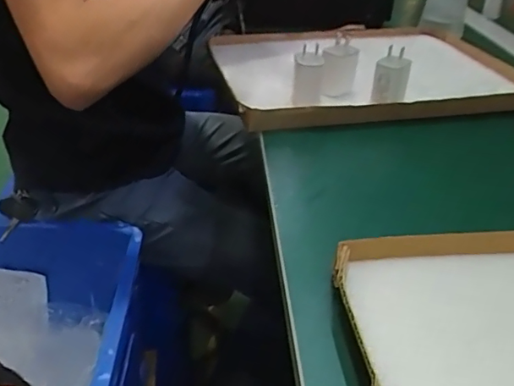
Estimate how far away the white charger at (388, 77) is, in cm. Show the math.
Opposite edges: (392, 44), (381, 102)
Actual size ~ 6.2 cm
Size in the image = sqrt((392 - 381)**2 + (102 - 44)**2) = 59 px
Focal length ~ 520 px
Depth = focal length * actual size / size in the image = 520 * 6.2 / 59 = 54.6 cm
